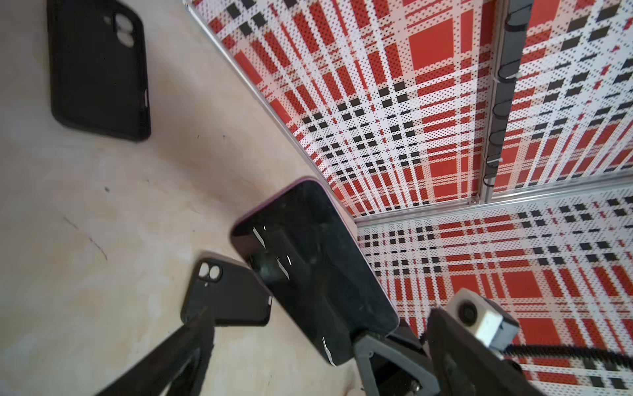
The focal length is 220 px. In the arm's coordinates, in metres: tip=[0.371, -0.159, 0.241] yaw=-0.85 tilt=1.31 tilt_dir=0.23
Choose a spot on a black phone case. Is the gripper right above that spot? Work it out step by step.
Black phone case: pixel (100, 96)
Going straight down, the gripper lands at: (86, 335)
Offset right in the image ≈ -0.077 m (measured parallel to the ground, though from here the point appears right of the landing spot)
Offset up in the image ≈ 0.193 m
Image right, in the arm's axes = (cos(yaw), sin(yaw)) = (cos(-0.85), sin(-0.85)) = (0.660, -0.751)
Image up, in the arm's axes = (-sin(yaw), cos(yaw)) = (0.751, 0.660)
Move = offset right * image right + offset up * image up = -0.077 * (0.660, -0.751) + 0.193 * (0.751, 0.660) = (0.094, 0.185) m
Target = tip + move = (0.371, -0.159) + (0.094, 0.185) = (0.465, 0.026) m
Length of the move = sqrt(0.094^2 + 0.185^2) = 0.208 m
Lined up (within 0.02 m)? 0.208 >= 0.02, so no
